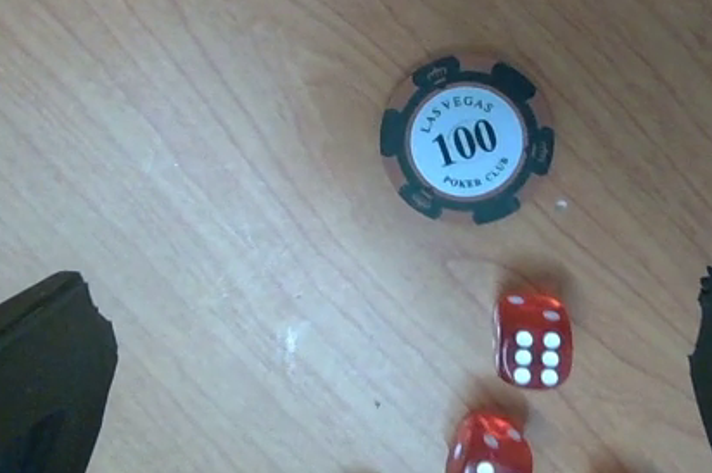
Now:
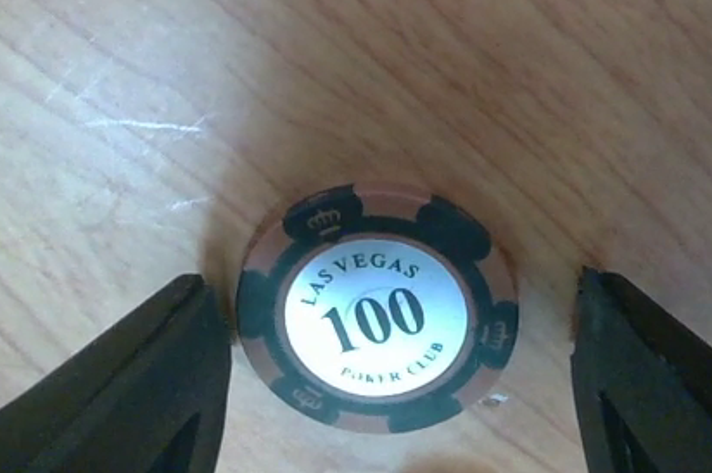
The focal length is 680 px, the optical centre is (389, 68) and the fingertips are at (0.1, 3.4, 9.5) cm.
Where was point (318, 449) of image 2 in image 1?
[441, 244]
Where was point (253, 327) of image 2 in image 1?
[390, 148]
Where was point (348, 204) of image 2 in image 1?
[451, 64]
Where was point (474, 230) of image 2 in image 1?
[525, 80]
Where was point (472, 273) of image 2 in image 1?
[525, 108]
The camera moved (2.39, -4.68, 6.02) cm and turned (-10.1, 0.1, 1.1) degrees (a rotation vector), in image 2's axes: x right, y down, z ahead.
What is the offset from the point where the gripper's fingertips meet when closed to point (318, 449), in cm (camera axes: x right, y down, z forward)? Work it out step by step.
Same point in image 1: (441, 244)
Lens distortion: small
Corrected for the turn = (441, 244) rotated by (10.1, -0.1, -1.1) degrees = (440, 119)
Parallax in y = 119 − 449 = -330 px
Pixels from centre = 119 − 68 = 51 px
Depth = (focal length × move down − pixels from centre × move ahead) / parallax = (680 × (-4.68) − 51 × 6.02) / (-330) = (-3182.4 − 307.02) / (-330) = -3489.42 / (-330) = 10.6 cm
Right of the camera = (x − centre x) × depth / focal length = (318 − 389) × 10.6 / 680 = -1.1 cm
Down from the camera = (y − centre y) × depth / focal length = (449 − 68) × 10.6 / 680 = 5.9 cm
Offset = (right, down, depth) − fingertips = (-1.1, 5.9, 10.6) − (0.1, 3.4, 9.5) = (-1.2, 2.5, 1.1) cm
Between the fingers? no
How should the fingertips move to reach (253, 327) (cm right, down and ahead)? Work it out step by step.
Same point in image 1: (390, 148)
Lens distortion: small
Corrected for the turn = (390, 148) rotated by (10.1, -0.1, -1.1) degrees = (389, 28)
Parallax in y = 28 − 327 = -299 px
Pixels from centre = 28 − 68 = -40 px
Depth = (focal length × move down − pixels from centre × move ahead) / parallax = (680 × (-4.68) − (-40) × 6.02) / (-299) = (-3182.4 − (-240.8)) / (-299) = -2941.6 / (-299) = 9.8 cm
Right of the camera = (x − centre x) × depth / focal length = (253 − 389) × 9.8 / 680 = -2.0 cm
Down from the camera = (y − centre y) × depth / focal length = (327 − 68) × 9.8 / 680 = 3.7 cm
Offset = (right, down, depth) − fingertips = (-2.0, 3.7, 9.8) − (0.1, 3.4, 9.5) = (-2.1, 0.3, 0.3) cm
Between the fingers? maybe
